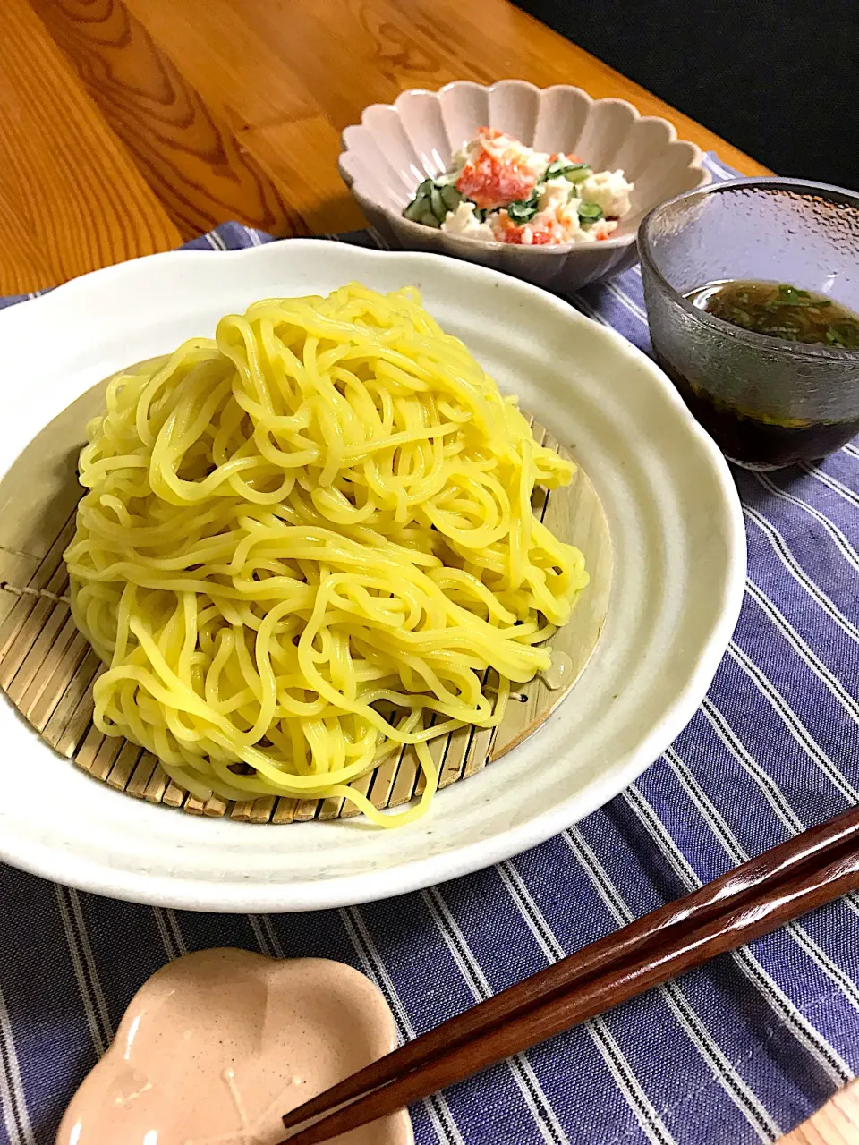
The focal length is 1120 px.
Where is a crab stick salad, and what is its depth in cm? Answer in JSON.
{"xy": [520, 196], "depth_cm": 41.4}
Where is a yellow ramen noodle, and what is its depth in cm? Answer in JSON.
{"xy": [313, 550], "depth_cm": 29.2}
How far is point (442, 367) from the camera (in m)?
0.312
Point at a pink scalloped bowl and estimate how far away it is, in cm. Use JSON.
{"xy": [535, 123], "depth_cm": 47.0}
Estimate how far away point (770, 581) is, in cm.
35.2
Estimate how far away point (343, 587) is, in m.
0.292
